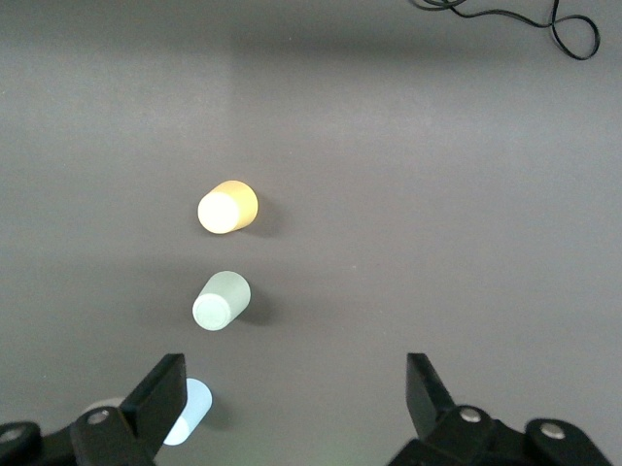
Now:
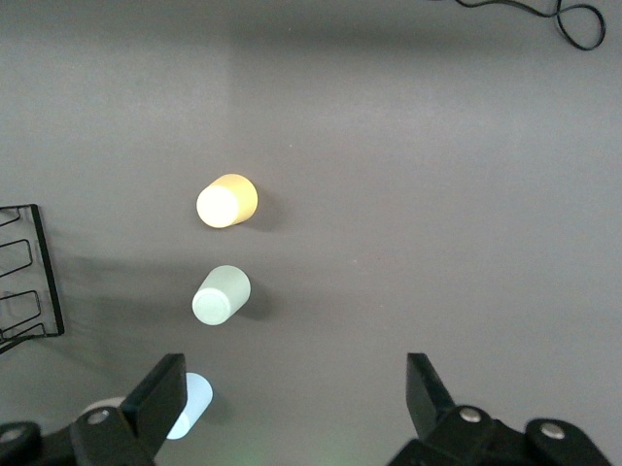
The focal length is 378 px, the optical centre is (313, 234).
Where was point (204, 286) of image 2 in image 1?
[204, 292]
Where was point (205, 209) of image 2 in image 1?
[206, 215]
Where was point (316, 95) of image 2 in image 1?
[316, 103]
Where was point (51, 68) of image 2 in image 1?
[54, 76]
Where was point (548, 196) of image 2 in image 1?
[545, 203]
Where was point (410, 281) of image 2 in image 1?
[409, 286]
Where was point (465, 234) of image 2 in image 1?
[463, 240]
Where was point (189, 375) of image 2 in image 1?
[188, 380]
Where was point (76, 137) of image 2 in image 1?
[78, 144]
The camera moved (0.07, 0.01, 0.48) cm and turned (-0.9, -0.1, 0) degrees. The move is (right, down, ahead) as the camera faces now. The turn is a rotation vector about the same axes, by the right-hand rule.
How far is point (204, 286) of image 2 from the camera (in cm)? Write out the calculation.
Same point in image 1: (204, 292)
Lens distortion: small
Without the rotation = (204, 292) rotated by (0.9, 0.1, 0) degrees = (205, 286)
Disparity in x = 205 - 204 = 1 px, too small to triangulate
Depth ≈ 54.4 cm
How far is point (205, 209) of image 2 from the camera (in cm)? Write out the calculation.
Same point in image 1: (206, 215)
Lens distortion: small
Without the rotation = (206, 215) rotated by (0.9, 0.1, 0) degrees = (207, 209)
Disparity in x = 207 - 205 = 2 px, too small to triangulate
Depth ≈ 50.1 cm
